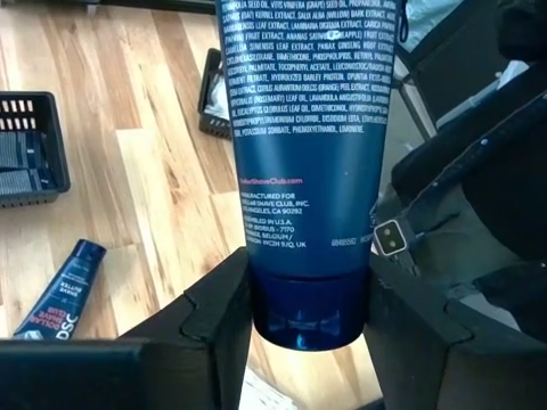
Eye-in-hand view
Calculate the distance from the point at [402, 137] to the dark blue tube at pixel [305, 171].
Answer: 2.214 meters
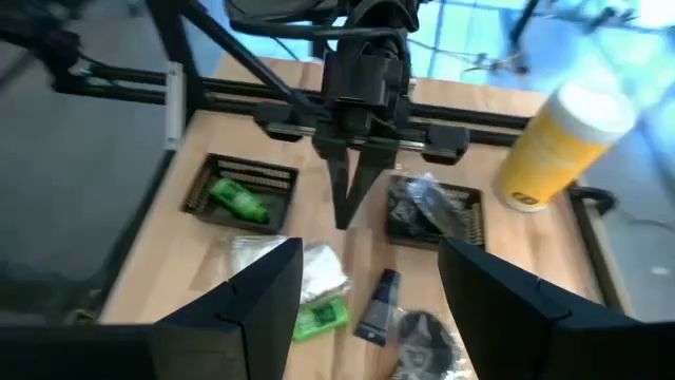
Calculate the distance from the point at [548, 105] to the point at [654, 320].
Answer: 1.496 meters
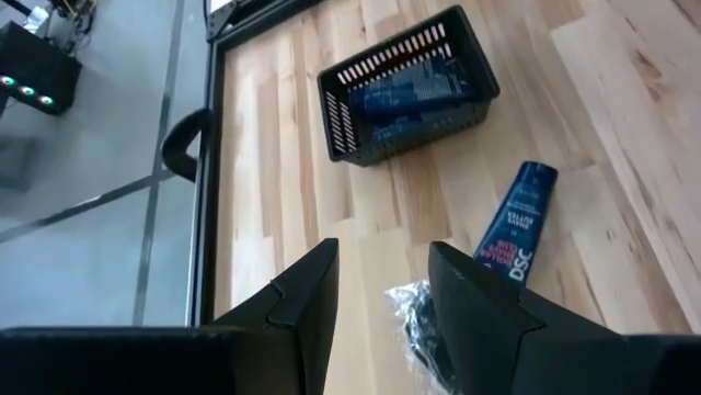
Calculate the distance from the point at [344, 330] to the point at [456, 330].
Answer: 0.260 meters
